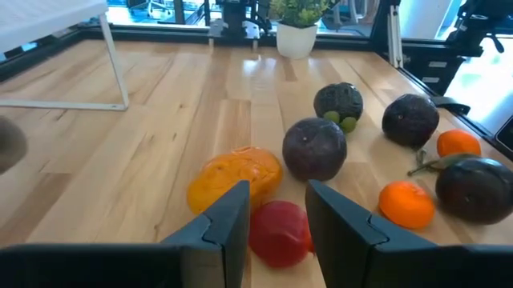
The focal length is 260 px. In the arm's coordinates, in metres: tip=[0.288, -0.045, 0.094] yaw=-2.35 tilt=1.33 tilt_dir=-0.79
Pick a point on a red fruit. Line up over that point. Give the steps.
Red fruit: at (276, 232)
Spot straight below the gripper: below the image
Offset right in the image: about 0.004 m
Offset up in the image: about 0.033 m
Image right, in the arm's axes = (cos(yaw), sin(yaw)) = (cos(-2.35), sin(-2.35)) = (-0.703, -0.711)
Image up, in the arm's axes = (-sin(yaw), cos(yaw)) = (0.711, -0.703)
Move = offset right * image right + offset up * image up = 0.004 * (-0.703, -0.711) + 0.033 * (0.711, -0.703) = (0.021, -0.026) m
New position = tip + move = (0.288, -0.045) + (0.021, -0.026) = (0.309, -0.071) m
Distance to move = sqrt(0.021^2 + (-0.026)^2) = 0.033 m
Lined up before moving (within 0.02 m)? 0.033 >= 0.02, so no
